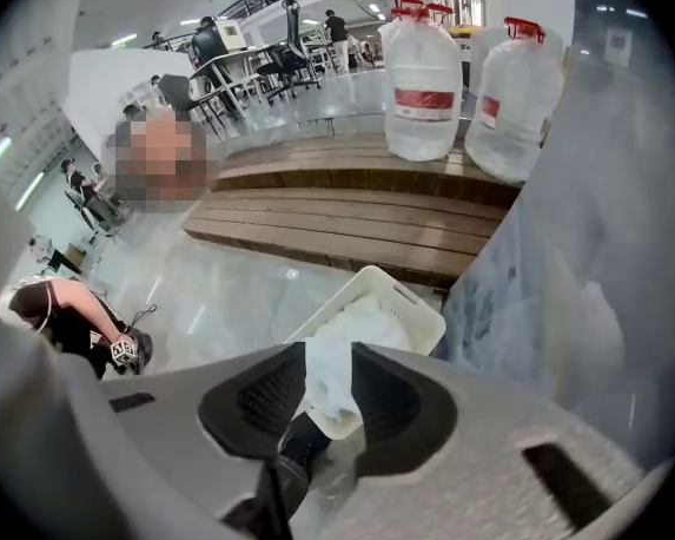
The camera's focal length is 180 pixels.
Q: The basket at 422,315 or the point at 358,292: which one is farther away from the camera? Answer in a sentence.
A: Of the pair the basket at 422,315 and the point at 358,292, the one farther out is the point at 358,292.
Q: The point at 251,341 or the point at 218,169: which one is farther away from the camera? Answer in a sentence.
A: Of the pair the point at 251,341 and the point at 218,169, the one farther out is the point at 218,169.
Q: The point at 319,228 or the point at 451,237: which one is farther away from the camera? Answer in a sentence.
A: Of the pair the point at 319,228 and the point at 451,237, the one farther out is the point at 319,228.
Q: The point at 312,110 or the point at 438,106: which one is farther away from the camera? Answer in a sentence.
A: Of the pair the point at 312,110 and the point at 438,106, the one farther out is the point at 312,110.
